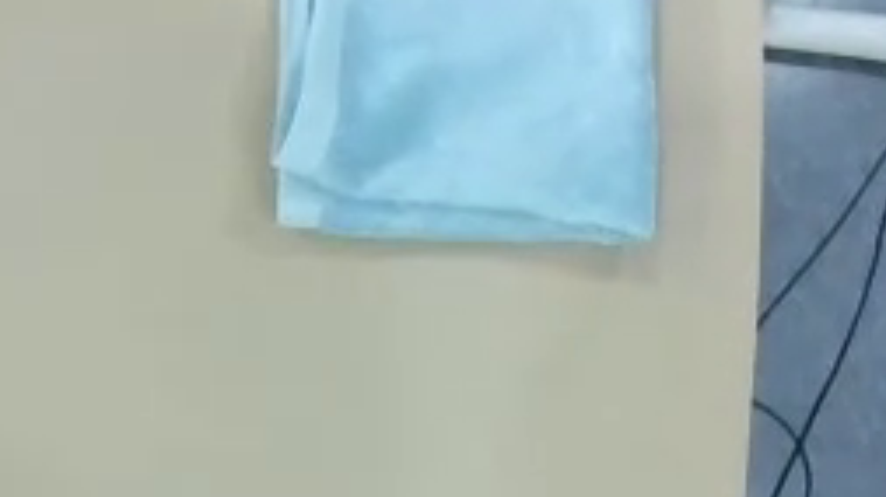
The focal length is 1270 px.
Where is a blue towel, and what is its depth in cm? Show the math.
Pixel: (467, 96)
Endpoints: (282, 42), (653, 58)
Span in pixels = √((653 − 282)² + (58 − 42)²) = 371 px
Actual span ≈ 17.3 cm
Depth = focal length × actual span ÷ span in pixels = 1270 × 17.3 ÷ 371 = 59.2 cm
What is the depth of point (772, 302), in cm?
146.5
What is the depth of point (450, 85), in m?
0.56
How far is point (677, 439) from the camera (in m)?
0.57
